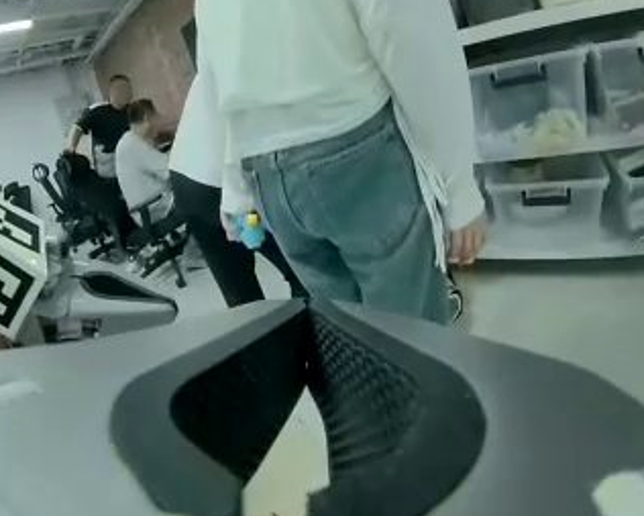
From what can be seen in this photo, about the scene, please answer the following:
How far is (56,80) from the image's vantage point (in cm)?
332.1

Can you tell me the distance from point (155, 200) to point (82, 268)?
1843 mm

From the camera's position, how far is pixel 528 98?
2.481ft

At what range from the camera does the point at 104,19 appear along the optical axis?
2.741 m

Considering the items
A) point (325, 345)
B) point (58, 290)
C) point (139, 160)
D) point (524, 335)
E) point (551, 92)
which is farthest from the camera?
point (139, 160)

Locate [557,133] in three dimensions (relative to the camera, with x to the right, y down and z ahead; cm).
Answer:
(74.8, -33.0, 78.4)

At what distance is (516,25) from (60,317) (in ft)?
3.946

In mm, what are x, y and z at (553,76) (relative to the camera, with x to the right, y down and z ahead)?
(686, -462, 665)

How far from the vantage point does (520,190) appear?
972 mm

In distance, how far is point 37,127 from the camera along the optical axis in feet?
11.109

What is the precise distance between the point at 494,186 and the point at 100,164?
2867 millimetres

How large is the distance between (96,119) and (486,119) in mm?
2833

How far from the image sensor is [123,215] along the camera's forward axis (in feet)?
6.614

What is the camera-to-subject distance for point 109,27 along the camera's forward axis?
2.709 m

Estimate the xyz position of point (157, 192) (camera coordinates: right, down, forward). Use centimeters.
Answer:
(-110.5, -38.4, 189.9)

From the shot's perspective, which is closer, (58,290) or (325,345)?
(325,345)

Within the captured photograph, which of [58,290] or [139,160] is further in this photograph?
[139,160]

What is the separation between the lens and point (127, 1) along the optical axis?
227.1cm

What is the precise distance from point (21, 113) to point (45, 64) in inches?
34.20

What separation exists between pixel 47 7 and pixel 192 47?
2409 mm

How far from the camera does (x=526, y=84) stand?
0.721 metres

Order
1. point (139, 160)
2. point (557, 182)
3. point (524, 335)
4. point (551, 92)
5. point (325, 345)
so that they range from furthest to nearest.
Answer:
point (139, 160) → point (524, 335) → point (557, 182) → point (551, 92) → point (325, 345)

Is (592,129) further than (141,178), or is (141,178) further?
(141,178)
